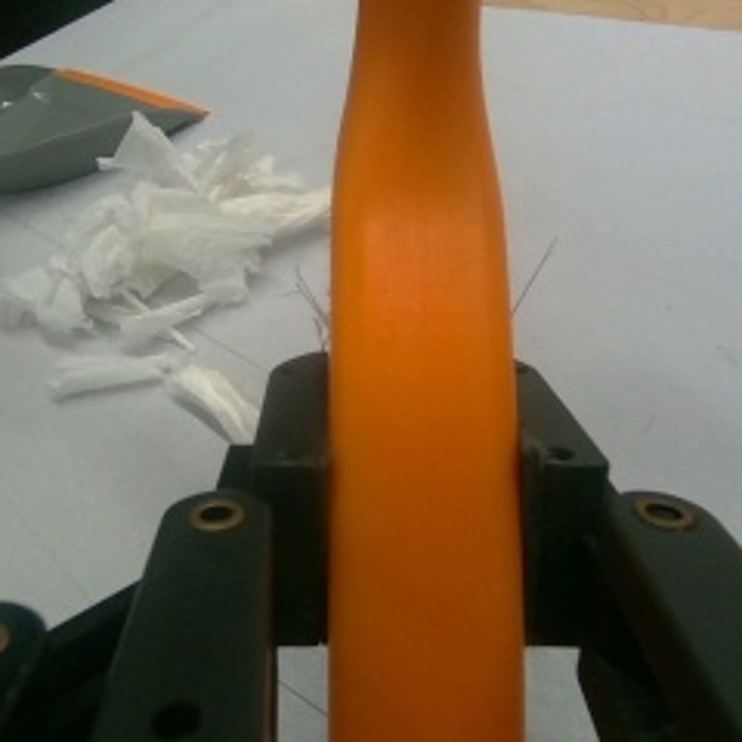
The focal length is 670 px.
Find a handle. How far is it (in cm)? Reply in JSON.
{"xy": [425, 626], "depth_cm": 7.2}
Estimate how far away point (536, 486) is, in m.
0.075
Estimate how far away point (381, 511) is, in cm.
7.6
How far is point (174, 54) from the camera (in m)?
0.475
